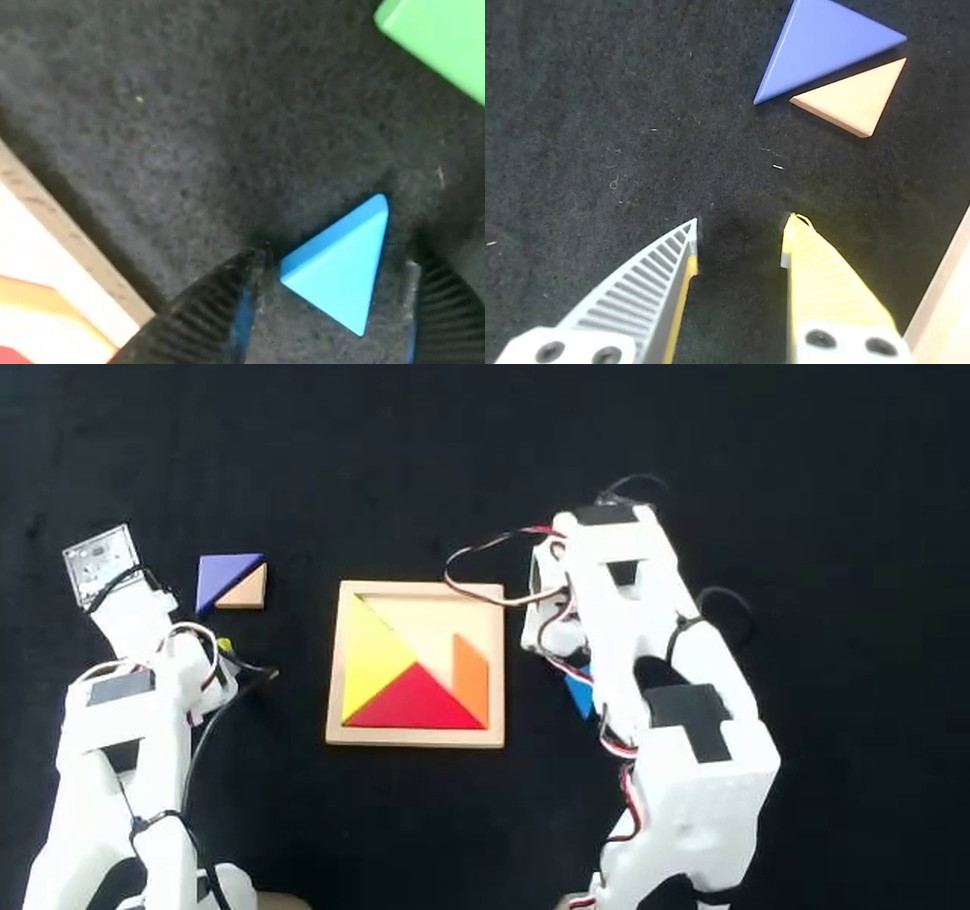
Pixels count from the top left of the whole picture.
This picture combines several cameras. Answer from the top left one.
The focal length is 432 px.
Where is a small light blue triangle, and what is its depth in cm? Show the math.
Location: (345, 258)
Edges: (296, 249), (378, 266)
Apparent size = √((378 − 296)² + (266 − 249)²) = 84 px
Actual size ≈ 2.2 cm
Depth = focal length × actual size ÷ apparent size = 432 × 2.2 ÷ 84 = 11.3 cm
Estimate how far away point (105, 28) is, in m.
0.08
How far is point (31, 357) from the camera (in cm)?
13.1
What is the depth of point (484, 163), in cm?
10.3
